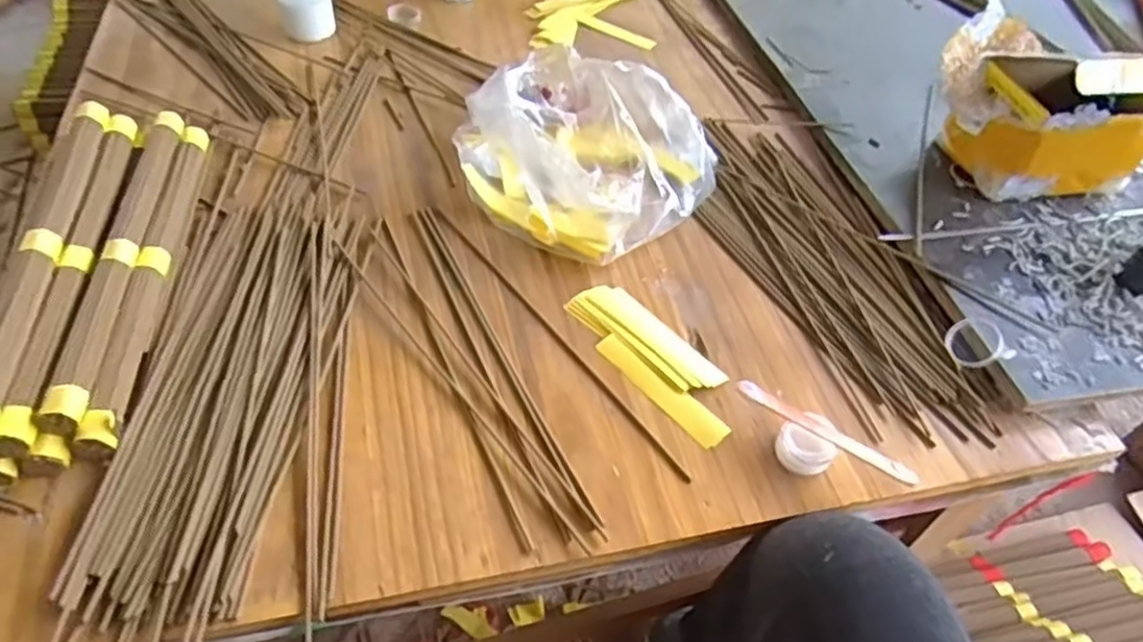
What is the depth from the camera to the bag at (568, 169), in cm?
63.1
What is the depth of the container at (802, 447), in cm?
47.8
